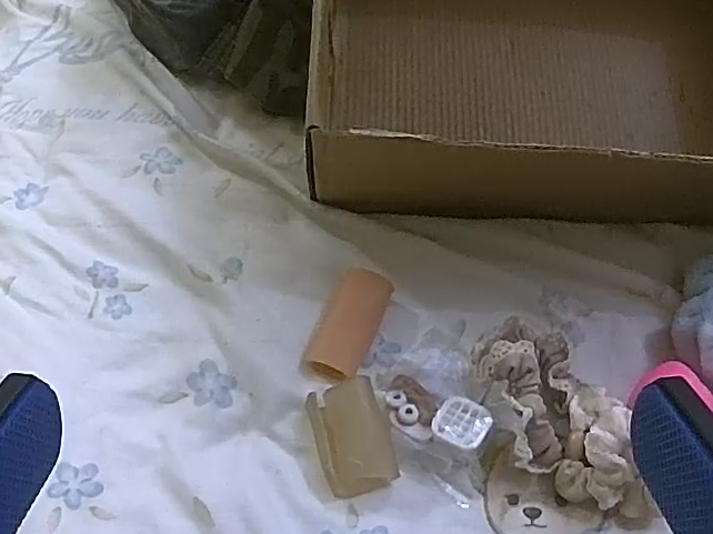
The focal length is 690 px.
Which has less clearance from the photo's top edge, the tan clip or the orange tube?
the orange tube
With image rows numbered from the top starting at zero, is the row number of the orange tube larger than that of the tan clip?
no
